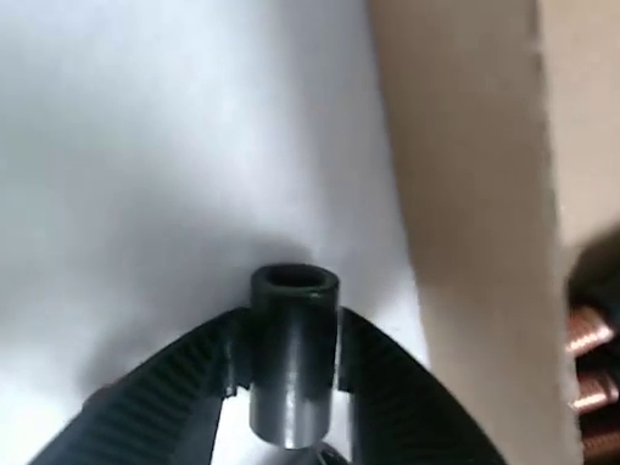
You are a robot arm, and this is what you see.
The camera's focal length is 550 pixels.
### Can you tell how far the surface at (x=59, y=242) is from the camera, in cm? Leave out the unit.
11.2

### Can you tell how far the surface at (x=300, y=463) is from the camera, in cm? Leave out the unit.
14.4

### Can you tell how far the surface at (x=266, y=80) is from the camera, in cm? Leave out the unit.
11.5

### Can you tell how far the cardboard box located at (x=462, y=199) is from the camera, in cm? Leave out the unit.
10.9

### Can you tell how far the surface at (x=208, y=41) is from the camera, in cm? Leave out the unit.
10.9

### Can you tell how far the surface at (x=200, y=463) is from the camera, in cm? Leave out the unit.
10.3

